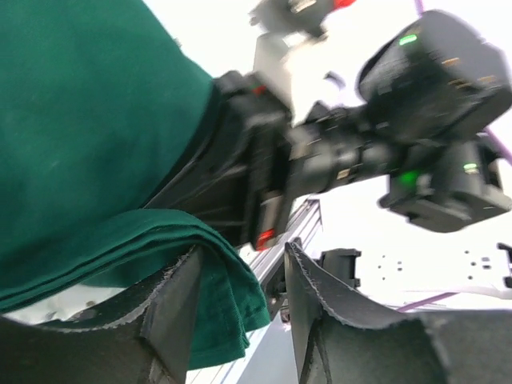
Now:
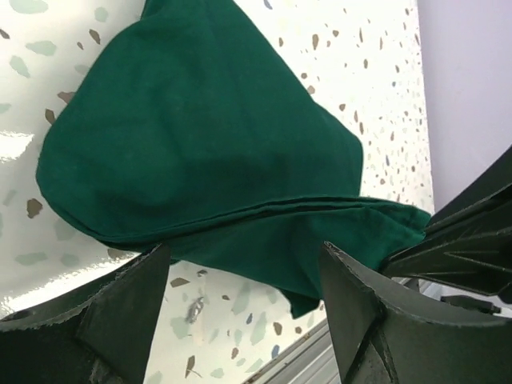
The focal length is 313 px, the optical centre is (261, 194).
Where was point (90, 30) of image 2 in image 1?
out of view
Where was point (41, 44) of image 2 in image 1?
out of view
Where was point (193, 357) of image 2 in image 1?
out of view
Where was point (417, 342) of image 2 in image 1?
on the gripper
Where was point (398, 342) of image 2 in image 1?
on the gripper
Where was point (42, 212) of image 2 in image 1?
out of view
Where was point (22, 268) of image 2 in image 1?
out of view
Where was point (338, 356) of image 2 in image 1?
on the gripper
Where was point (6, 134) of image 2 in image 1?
out of view
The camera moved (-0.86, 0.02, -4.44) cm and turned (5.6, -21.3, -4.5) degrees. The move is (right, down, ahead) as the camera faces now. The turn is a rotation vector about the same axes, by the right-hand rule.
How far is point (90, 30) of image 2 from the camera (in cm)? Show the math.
Match in image 1: out of view, so can't triangulate
Depth by eye ≈ 22.4 cm
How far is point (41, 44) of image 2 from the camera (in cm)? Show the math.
Match in image 1: out of view, so can't triangulate
Depth by eye ≈ 20.3 cm
